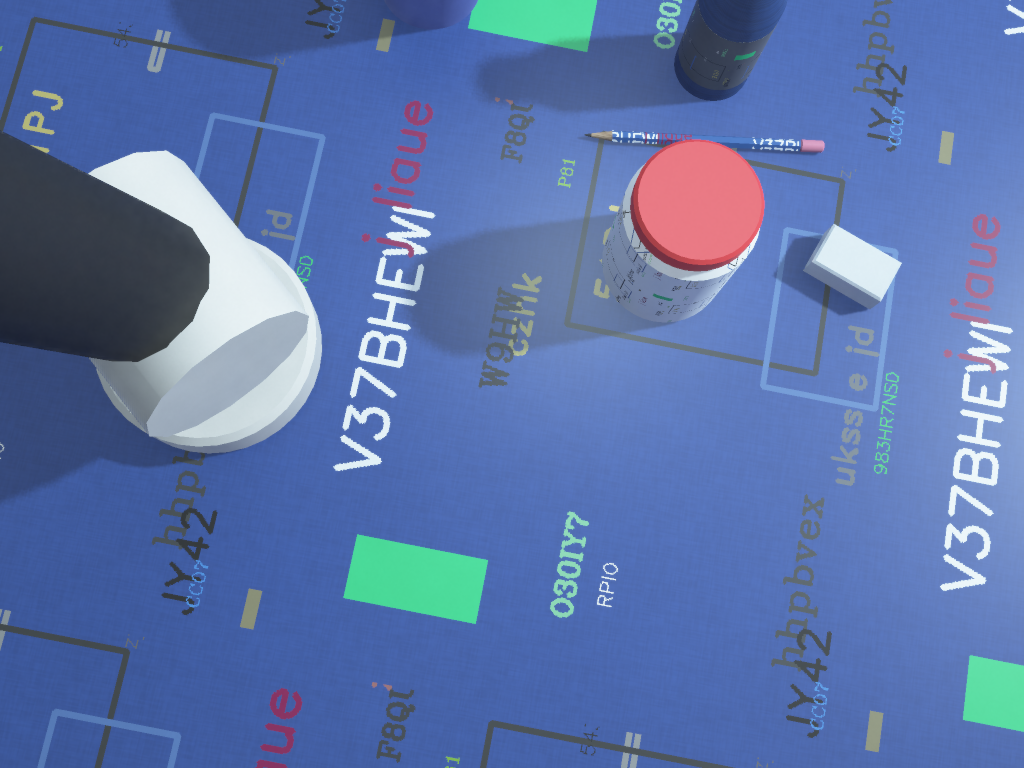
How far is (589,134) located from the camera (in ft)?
2.265

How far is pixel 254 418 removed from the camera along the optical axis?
0.617 m

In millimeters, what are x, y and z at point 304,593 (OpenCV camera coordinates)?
(-114, 116, 635)

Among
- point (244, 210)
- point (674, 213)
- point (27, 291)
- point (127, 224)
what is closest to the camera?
point (27, 291)

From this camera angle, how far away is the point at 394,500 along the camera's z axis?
64.7 cm

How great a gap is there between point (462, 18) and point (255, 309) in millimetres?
285

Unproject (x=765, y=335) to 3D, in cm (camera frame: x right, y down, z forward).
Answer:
(14.9, -2.8, 67.6)

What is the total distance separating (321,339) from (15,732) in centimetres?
26.6

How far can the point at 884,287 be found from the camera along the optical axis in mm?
663

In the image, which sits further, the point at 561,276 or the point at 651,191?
the point at 561,276

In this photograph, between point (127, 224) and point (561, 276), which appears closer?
point (127, 224)

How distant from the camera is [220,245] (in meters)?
0.520

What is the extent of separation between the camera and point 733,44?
2.079ft

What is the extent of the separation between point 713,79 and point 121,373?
378 mm

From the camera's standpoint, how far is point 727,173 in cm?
57.5

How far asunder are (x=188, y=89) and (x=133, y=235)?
11.26 inches

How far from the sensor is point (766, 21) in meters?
0.617
